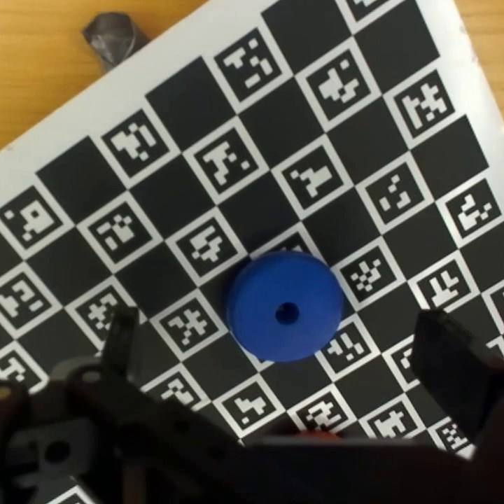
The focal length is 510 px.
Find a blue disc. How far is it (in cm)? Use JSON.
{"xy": [283, 303], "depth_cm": 16.4}
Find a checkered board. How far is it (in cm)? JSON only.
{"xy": [295, 130], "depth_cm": 15.8}
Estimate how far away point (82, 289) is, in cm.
16.9
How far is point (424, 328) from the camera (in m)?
0.153
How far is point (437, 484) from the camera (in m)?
0.086
